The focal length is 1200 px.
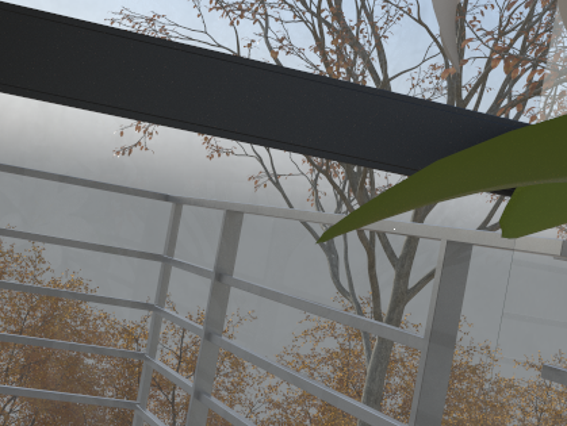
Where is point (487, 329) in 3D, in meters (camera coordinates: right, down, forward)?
(0.71, 0.40, 4.16)

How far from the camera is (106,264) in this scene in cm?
381

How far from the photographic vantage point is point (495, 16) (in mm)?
4241

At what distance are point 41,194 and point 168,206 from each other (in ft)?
1.34

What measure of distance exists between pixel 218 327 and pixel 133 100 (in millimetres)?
5856

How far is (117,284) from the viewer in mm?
3773

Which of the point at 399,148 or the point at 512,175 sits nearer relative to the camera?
the point at 512,175

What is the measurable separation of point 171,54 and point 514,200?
985mm

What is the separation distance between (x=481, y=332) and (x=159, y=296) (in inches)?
147

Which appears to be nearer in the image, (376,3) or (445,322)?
(376,3)

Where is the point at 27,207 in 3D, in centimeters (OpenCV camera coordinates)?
(-78, -2, 366)

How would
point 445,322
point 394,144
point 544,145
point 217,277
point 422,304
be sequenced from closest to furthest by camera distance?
point 544,145 < point 394,144 < point 422,304 < point 445,322 < point 217,277

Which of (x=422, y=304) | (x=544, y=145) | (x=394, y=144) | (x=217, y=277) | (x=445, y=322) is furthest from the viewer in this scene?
(x=217, y=277)

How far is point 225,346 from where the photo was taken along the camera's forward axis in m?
6.96

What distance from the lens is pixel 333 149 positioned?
1394 mm

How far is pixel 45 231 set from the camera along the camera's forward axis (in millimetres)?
3780

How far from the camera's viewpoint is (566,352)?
12.4ft

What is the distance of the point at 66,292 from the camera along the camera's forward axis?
289 inches

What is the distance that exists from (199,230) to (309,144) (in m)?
2.46

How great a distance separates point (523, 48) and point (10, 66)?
74.3 feet

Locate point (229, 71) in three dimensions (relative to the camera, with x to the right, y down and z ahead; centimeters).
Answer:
(-6, -16, 135)

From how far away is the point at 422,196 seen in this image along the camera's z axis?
0.22 metres

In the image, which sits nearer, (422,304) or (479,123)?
(479,123)
